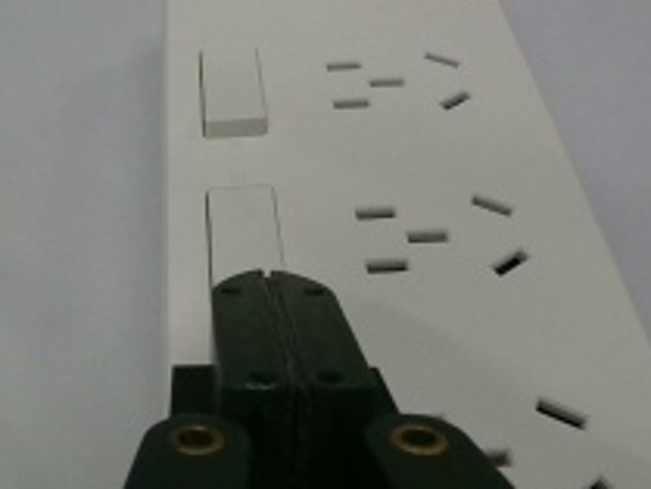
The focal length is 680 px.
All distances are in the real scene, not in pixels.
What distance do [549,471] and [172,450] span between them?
0.225 ft

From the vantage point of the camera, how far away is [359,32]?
0.560 feet

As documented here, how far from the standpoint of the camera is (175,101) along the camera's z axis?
153 millimetres

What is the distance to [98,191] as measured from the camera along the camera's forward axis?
0.165 meters

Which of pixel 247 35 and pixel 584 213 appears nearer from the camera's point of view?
pixel 584 213

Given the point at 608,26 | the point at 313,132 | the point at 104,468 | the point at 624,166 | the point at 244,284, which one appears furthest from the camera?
the point at 608,26

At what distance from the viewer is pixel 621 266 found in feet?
0.552

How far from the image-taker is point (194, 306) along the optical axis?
11.5 cm

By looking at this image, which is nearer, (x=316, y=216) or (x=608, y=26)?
(x=316, y=216)

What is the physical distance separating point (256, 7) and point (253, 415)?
127mm

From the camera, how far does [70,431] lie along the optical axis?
12.9cm

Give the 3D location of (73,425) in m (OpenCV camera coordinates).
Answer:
(-0.051, 0.037, 0.130)

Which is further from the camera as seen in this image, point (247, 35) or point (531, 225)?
point (247, 35)

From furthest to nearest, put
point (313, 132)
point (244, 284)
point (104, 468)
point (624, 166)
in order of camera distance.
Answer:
point (624, 166), point (313, 132), point (104, 468), point (244, 284)

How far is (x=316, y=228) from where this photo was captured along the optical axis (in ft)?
0.440

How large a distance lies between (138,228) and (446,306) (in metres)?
0.076

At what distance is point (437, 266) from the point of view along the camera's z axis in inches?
5.19

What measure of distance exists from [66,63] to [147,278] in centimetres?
8.1

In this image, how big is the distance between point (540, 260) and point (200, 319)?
0.217 ft

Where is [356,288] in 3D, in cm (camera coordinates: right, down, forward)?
(0.5, 0.8, 12.7)

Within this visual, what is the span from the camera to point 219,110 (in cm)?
15.0

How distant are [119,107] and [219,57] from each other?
3.9 centimetres

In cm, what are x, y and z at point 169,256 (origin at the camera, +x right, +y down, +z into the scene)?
(-3.0, 0.2, 12.8)
